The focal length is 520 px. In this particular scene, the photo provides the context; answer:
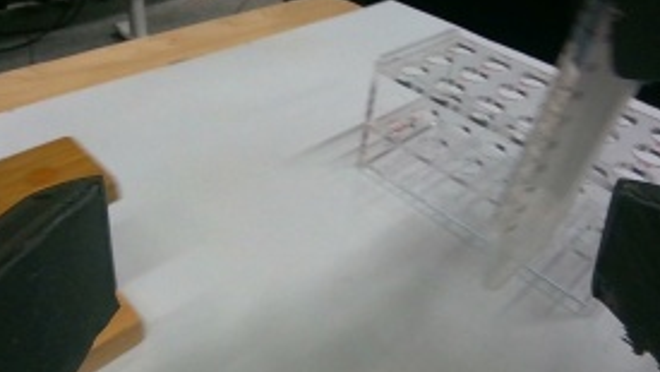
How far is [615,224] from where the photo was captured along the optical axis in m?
0.08

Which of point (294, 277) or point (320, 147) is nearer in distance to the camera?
point (294, 277)

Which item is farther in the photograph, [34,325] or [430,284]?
[430,284]

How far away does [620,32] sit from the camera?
99mm

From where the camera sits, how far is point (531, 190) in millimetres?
138

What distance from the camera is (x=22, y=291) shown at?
0.06 metres

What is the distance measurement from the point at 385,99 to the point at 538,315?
8.07 inches

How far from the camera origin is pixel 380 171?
32.8 centimetres

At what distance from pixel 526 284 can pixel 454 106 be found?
3.84 inches

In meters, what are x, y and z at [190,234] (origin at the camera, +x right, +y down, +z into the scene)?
(-0.073, 0.025, 0.271)

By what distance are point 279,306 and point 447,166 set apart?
0.12 meters

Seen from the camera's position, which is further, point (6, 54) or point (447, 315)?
point (6, 54)

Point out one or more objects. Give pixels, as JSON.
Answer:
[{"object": "clear plastic rack", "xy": [517, 150]}]

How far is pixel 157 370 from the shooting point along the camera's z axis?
8.23 inches

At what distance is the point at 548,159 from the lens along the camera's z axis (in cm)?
13.0

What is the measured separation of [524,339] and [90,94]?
12.59 inches

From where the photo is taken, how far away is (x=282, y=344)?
0.742 ft

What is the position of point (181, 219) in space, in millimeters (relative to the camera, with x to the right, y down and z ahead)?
(-80, 18, 278)
